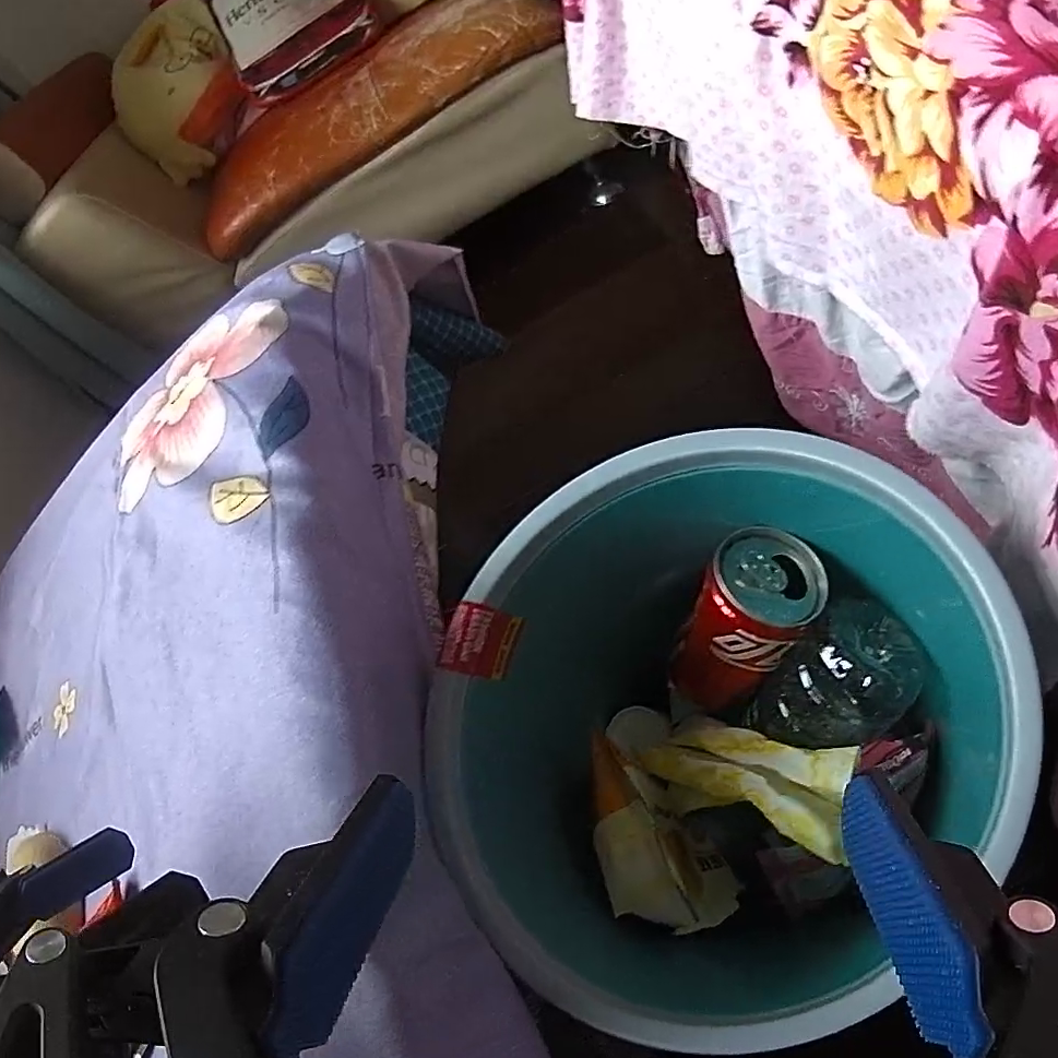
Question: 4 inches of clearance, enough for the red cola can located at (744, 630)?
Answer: yes

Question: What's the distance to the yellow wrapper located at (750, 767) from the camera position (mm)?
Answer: 308 millimetres

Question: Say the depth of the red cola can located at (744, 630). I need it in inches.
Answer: 11.5 inches

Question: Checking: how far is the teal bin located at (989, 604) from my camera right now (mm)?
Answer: 206 millimetres

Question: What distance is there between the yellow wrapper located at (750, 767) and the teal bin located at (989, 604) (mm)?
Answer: 143 millimetres

